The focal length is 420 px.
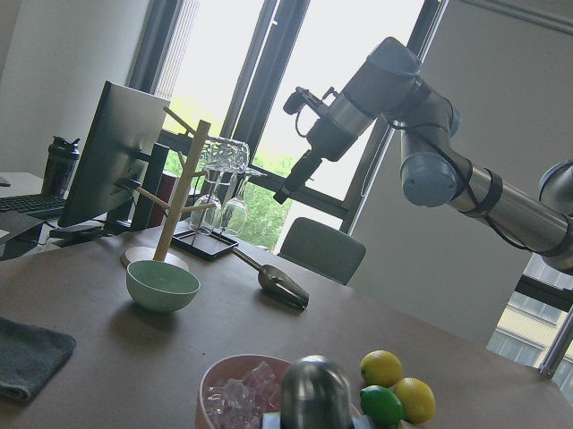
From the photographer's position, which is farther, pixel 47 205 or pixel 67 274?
pixel 47 205

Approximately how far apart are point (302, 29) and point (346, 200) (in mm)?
1143

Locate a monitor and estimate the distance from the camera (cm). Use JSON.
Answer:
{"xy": [111, 151], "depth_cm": 94.6}

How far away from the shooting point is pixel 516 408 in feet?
3.003

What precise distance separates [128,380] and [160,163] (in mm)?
672

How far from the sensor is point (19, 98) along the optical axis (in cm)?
204.0

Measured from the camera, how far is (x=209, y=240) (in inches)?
48.86

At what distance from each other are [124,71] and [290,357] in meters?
2.564

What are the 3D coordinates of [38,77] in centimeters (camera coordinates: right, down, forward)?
(-125.9, -70.7, 209.8)

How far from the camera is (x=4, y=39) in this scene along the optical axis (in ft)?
6.123

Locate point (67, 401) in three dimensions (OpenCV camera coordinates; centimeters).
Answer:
(-25.2, 21.3, 47.6)

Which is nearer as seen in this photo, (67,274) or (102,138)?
(67,274)

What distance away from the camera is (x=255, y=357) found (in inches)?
21.11

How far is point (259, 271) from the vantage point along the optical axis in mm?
1040

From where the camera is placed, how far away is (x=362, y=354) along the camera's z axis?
0.892 metres

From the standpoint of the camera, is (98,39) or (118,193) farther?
(98,39)

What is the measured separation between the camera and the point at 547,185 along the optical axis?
2.825 feet

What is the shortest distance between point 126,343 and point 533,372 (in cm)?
114.3
